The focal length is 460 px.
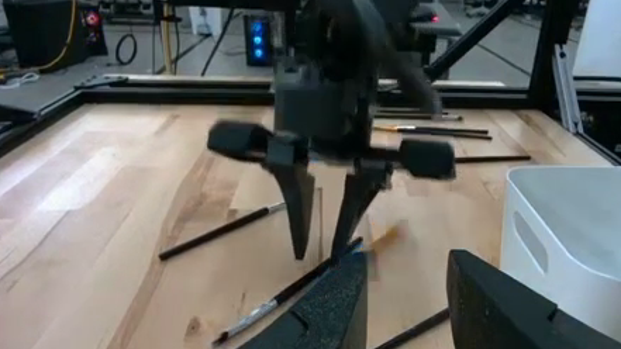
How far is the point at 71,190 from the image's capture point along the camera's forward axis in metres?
0.474

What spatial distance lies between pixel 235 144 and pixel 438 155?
0.150 metres

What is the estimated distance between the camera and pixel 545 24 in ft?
2.213

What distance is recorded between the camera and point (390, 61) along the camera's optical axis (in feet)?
0.918

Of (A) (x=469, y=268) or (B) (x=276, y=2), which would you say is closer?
(A) (x=469, y=268)

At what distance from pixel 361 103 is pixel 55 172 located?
36.7 centimetres

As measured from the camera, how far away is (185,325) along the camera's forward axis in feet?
0.986

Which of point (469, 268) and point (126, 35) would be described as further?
point (126, 35)

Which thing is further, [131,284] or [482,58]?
[482,58]

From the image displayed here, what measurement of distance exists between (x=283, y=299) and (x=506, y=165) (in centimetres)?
33.7

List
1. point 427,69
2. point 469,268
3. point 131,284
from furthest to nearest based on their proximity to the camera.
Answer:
point 427,69 → point 131,284 → point 469,268

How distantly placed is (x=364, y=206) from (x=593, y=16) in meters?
3.561

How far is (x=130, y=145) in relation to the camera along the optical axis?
580 mm

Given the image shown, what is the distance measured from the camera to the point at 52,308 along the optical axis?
0.319 m

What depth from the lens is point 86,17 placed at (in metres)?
3.862

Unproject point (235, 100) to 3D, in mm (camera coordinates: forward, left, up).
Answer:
(732, 113, 114)

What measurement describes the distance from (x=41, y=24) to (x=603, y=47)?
4.176m

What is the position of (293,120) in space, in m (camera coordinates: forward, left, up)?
(0.303, 0.010, 0.035)

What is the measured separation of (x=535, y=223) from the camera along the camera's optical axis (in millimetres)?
268

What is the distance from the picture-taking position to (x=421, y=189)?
46.6cm

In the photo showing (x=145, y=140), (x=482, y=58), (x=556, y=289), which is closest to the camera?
(x=556, y=289)

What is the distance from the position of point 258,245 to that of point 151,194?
0.144 meters

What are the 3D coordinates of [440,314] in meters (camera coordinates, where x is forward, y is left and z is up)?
(0.293, -0.086, -0.093)
